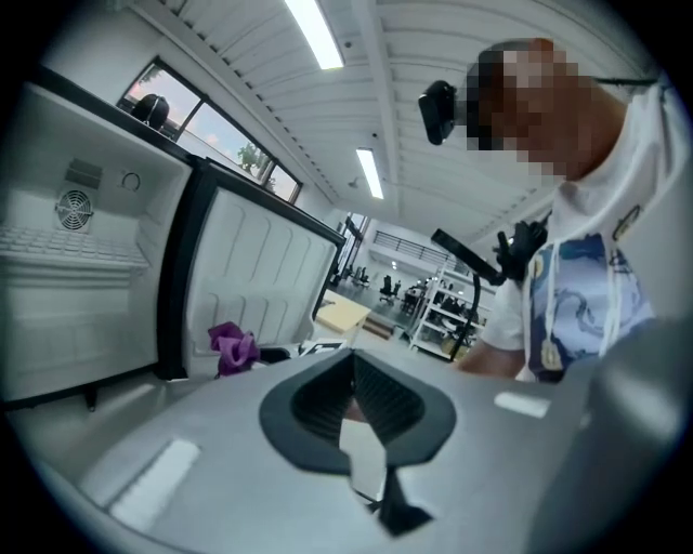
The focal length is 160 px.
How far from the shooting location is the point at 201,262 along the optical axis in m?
0.21

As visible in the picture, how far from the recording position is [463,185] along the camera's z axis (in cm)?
193.3

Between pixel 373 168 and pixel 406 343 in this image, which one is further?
pixel 406 343

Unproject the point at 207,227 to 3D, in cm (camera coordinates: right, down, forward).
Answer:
(-21.9, -6.7, 20.1)

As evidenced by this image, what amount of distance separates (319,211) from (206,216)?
4.18 meters

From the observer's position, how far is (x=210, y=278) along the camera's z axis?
0.23 m

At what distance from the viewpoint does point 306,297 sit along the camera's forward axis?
1.434 ft

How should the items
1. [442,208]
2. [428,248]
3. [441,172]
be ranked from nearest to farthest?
1. [441,172]
2. [442,208]
3. [428,248]

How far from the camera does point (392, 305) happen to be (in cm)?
400.4

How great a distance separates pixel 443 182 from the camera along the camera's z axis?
6.888 feet

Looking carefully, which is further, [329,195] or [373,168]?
[329,195]

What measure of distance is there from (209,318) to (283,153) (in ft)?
11.01

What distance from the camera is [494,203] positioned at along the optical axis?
191.7 centimetres

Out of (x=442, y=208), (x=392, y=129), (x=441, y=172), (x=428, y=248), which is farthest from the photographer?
(x=428, y=248)

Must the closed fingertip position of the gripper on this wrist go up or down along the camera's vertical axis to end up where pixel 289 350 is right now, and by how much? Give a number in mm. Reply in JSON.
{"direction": "down", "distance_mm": 92}

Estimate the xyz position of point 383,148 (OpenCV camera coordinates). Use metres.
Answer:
(0.472, -1.716, 1.953)

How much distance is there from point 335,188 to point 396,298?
315.7 centimetres

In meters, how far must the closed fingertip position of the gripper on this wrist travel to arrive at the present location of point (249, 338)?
0.21

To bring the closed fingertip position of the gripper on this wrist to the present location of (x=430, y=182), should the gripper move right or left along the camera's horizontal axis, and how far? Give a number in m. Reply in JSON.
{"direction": "right", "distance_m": 1.252}

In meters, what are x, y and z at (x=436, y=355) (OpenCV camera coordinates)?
(1.796, 1.744, 2.942)

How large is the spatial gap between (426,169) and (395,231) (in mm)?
2160

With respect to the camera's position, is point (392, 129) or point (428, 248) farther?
point (428, 248)

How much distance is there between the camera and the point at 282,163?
9.144 feet

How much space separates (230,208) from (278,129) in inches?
117.89

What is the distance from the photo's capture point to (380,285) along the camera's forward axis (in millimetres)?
4239

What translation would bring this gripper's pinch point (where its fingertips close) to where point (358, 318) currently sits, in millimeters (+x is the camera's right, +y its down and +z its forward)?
(68, 344, 1231)

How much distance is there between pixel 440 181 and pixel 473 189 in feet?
1.69
